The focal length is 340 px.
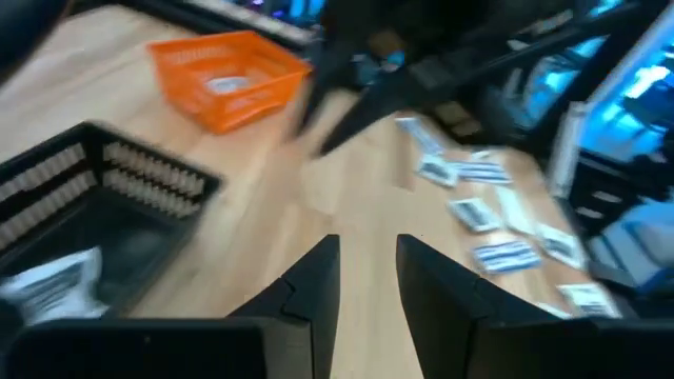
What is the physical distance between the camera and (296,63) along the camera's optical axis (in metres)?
0.44

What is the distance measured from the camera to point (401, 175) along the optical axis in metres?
0.43

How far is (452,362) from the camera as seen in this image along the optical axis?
0.222ft

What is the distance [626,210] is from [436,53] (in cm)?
67.6

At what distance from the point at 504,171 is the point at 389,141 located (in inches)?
7.69

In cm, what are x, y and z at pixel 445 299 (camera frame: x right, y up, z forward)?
(2.2, -2.2, 6.9)

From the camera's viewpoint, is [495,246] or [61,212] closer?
[61,212]

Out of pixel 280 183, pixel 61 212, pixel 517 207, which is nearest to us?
pixel 61 212

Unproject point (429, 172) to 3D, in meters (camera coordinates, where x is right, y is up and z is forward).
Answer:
(0.119, 0.027, 0.454)

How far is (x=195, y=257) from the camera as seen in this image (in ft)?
0.85

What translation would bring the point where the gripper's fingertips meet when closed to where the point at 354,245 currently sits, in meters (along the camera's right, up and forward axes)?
(0.004, -0.031, 0.211)

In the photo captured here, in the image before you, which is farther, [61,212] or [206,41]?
[206,41]

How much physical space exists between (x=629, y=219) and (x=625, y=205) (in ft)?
0.14

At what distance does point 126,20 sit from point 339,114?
13.71 inches

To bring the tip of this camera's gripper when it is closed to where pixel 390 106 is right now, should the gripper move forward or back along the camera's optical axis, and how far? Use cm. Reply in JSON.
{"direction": "forward", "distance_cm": 8.7}

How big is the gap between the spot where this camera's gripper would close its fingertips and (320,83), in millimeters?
123

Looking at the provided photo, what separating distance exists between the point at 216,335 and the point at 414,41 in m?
0.19

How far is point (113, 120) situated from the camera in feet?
1.12

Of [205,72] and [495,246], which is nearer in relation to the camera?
[495,246]

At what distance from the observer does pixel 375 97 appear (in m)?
0.19

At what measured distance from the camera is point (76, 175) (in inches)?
9.82

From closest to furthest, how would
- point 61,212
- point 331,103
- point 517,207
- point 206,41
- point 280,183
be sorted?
point 61,212 → point 280,183 → point 206,41 → point 517,207 → point 331,103

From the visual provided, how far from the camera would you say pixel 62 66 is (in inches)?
14.90

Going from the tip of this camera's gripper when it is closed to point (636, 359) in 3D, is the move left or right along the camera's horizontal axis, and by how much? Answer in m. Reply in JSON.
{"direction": "right", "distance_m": 0.022}

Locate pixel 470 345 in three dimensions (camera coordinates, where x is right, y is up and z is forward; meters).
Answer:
(0.023, -0.027, 0.060)

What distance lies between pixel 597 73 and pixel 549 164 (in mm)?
153

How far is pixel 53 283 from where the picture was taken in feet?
0.68
